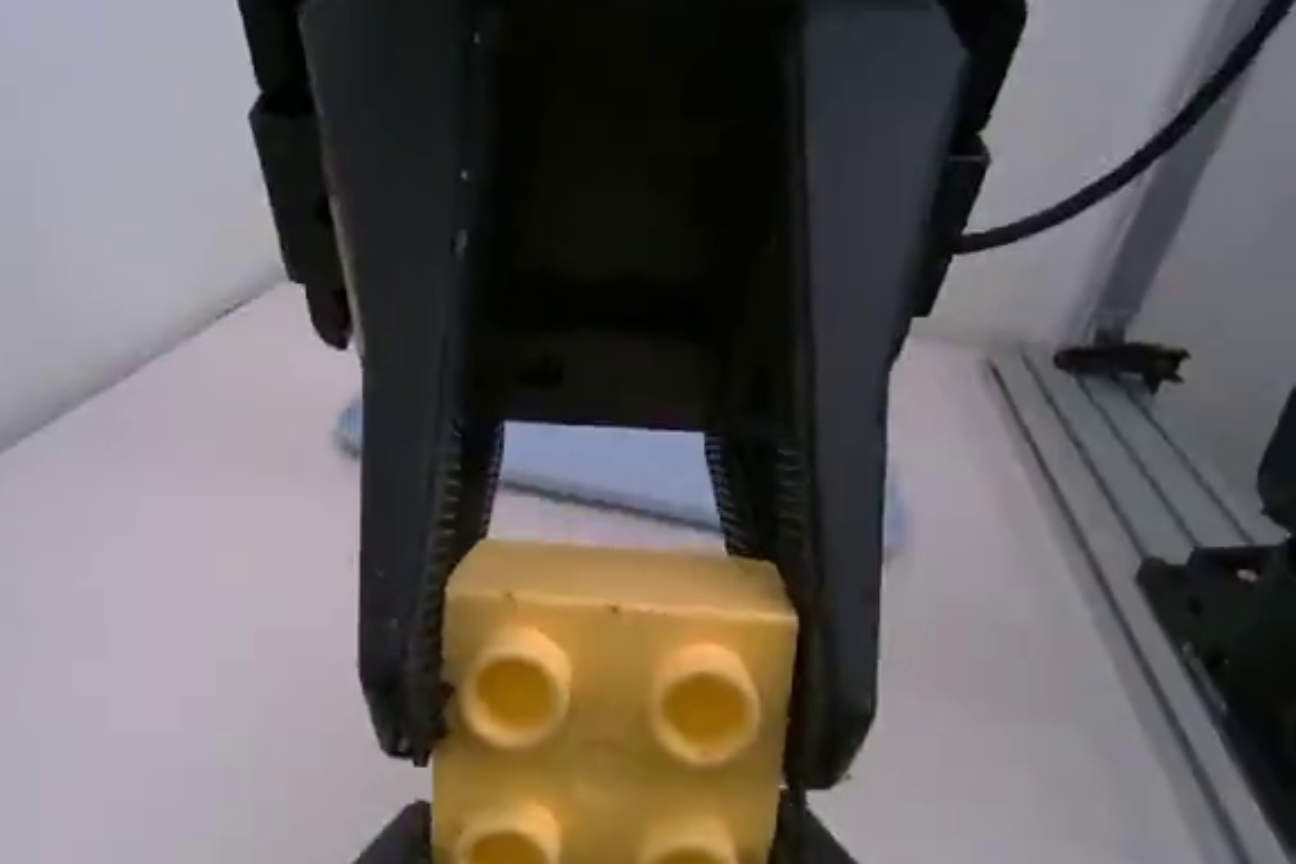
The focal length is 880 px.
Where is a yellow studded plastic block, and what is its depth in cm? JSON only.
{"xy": [608, 761], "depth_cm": 7.7}
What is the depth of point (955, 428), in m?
0.748
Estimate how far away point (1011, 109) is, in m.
0.752
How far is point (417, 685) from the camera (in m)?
0.071
